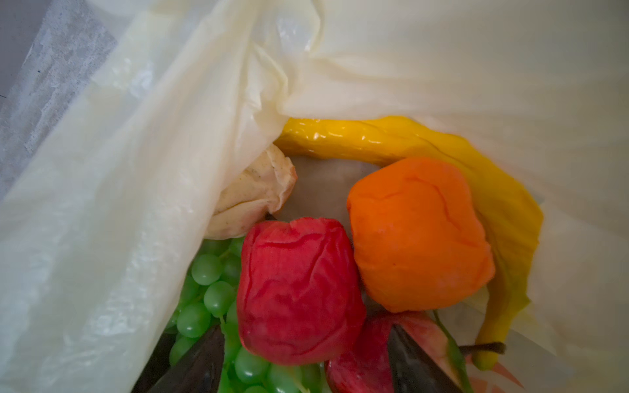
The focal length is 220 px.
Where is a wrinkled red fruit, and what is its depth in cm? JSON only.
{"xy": [302, 313], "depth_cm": 9.0}
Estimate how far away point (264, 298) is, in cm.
9.3
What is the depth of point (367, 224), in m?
0.089
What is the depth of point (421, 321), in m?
0.108
